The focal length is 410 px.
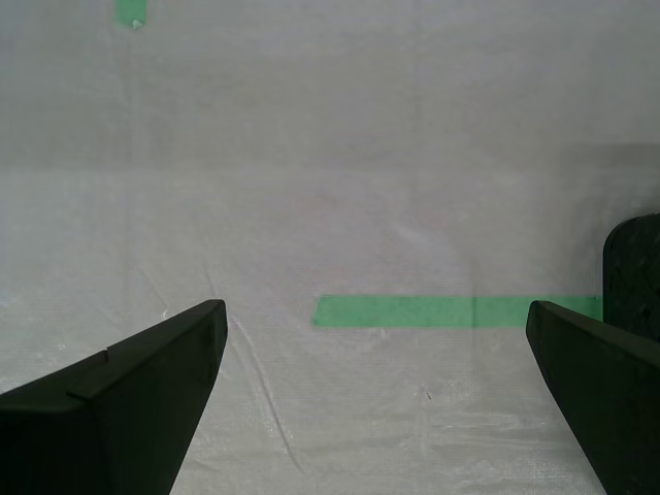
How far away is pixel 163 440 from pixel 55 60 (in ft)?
0.873

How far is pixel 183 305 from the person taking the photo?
0.241m

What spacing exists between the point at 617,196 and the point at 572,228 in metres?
0.034

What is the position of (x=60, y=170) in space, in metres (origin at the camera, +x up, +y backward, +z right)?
(0.049, -0.242, -0.169)

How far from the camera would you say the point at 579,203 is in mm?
243

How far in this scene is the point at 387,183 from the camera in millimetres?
242

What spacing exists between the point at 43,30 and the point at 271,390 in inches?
10.20

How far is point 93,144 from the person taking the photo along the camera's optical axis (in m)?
0.242

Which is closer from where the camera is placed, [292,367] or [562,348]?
[562,348]

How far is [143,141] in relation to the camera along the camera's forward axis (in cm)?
24.2

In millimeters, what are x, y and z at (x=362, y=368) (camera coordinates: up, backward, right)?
(-70, -240, 14)

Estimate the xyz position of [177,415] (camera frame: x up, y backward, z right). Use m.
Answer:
(-0.033, -0.081, -0.033)

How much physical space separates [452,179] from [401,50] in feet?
0.278

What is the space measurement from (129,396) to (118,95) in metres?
0.235

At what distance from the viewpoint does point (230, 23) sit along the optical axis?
243mm

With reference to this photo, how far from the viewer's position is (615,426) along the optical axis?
0.250ft

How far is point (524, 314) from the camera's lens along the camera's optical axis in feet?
0.794

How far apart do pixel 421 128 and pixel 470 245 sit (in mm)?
77

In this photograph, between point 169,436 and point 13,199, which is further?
point 13,199

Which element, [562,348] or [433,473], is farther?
[433,473]

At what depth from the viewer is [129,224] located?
24.1 centimetres
